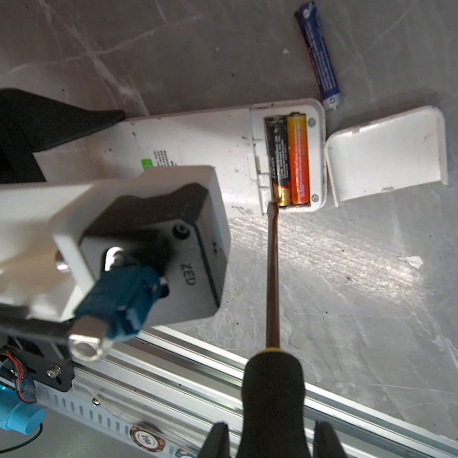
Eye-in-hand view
### Who is nearer to the camera, the screwdriver or the white battery cover?
the screwdriver

### distance camera the bluish battery at (318, 59)
15.2 cm

### How wide is the white battery cover, so I know how far to open the claw?
3.5 cm

### Tell me how far into the scene the black-and-gold battery at (276, 156) sits, measured from the camera.
16.9 cm

